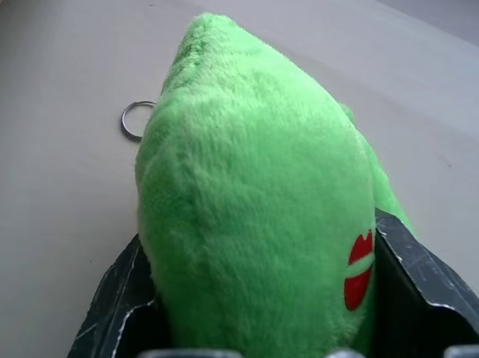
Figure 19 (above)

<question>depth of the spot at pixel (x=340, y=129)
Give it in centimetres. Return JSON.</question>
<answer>{"value_cm": 6.7}</answer>
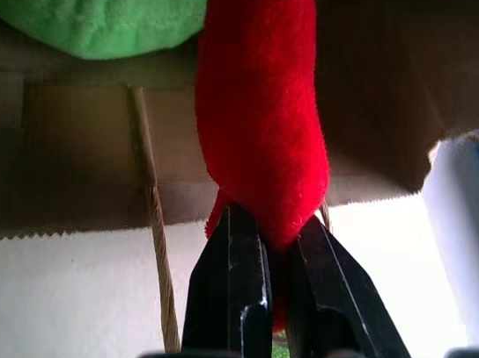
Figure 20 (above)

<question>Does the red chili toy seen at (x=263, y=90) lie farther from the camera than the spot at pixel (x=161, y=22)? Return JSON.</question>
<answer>{"value": false}</answer>
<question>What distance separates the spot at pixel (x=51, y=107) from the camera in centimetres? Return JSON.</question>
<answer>{"value_cm": 15.1}</answer>
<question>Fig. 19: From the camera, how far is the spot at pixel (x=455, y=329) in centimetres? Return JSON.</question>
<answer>{"value_cm": 5.9}</answer>
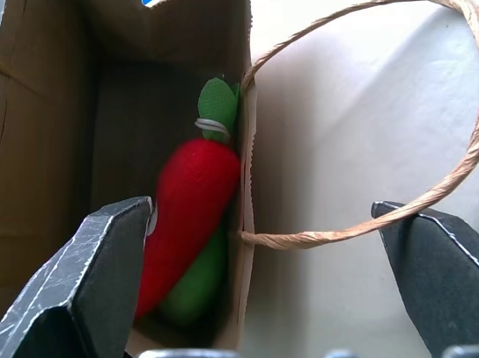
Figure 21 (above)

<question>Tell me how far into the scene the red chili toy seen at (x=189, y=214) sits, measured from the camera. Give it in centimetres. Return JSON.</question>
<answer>{"value_cm": 17.4}</answer>
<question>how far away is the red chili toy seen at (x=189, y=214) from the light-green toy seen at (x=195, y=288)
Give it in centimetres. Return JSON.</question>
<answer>{"value_cm": 4.4}</answer>
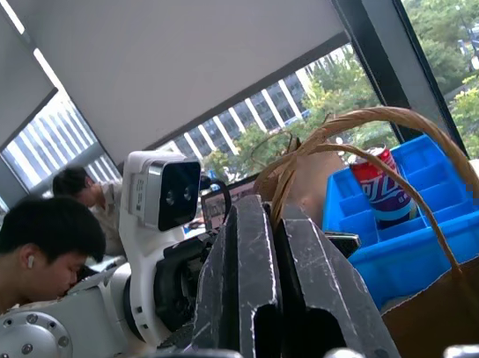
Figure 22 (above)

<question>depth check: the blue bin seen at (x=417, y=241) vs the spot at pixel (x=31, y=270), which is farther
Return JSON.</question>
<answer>{"value": "spot at pixel (x=31, y=270)"}</answer>
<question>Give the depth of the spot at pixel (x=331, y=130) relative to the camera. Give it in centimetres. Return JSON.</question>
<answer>{"value_cm": 10.9}</answer>
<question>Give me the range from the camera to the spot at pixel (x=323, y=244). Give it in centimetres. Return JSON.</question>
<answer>{"value_cm": 7.4}</answer>
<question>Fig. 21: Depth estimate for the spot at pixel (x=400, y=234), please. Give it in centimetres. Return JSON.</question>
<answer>{"value_cm": 9.1}</answer>
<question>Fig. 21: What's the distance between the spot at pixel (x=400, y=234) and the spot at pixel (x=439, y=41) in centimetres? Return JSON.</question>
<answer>{"value_cm": 7.3}</answer>
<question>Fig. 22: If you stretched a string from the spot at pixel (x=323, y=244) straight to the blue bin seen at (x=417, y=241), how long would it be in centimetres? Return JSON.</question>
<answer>{"value_cm": 36.3}</answer>
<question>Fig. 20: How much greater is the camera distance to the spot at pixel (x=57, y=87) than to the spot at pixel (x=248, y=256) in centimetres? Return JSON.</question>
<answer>{"value_cm": 9.0}</answer>
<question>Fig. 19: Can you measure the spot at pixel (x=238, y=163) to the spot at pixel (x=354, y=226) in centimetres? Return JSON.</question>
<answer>{"value_cm": 2.5}</answer>
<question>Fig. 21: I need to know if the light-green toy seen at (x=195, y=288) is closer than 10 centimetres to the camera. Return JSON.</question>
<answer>{"value": false}</answer>
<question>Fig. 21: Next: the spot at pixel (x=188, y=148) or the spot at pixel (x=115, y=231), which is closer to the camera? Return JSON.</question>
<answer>{"value": "spot at pixel (x=115, y=231)"}</answer>
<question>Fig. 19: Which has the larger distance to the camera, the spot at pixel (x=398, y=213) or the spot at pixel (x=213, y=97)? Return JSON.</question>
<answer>{"value": "spot at pixel (x=398, y=213)"}</answer>
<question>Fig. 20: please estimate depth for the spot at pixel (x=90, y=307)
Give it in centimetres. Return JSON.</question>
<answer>{"value_cm": 13.9}</answer>
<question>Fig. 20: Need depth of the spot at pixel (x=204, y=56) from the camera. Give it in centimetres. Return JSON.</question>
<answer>{"value_cm": 7.6}</answer>
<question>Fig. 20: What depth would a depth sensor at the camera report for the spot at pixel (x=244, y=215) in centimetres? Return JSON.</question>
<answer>{"value_cm": 7.7}</answer>
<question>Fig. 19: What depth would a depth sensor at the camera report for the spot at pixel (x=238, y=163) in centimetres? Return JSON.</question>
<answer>{"value_cm": 5.7}</answer>
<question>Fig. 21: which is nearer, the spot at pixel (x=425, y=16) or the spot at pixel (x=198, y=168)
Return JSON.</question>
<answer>{"value": "spot at pixel (x=425, y=16)"}</answer>
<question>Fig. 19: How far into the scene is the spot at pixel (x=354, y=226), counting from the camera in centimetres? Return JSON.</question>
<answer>{"value_cm": 6.3}</answer>
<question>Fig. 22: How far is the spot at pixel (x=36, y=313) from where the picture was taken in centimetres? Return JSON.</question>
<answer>{"value_cm": 21.3}</answer>
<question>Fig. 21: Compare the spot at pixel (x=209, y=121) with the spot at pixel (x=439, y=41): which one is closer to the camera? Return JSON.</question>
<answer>{"value": "spot at pixel (x=439, y=41)"}</answer>
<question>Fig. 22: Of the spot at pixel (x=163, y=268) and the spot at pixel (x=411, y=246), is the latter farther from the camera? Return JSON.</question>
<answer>{"value": true}</answer>
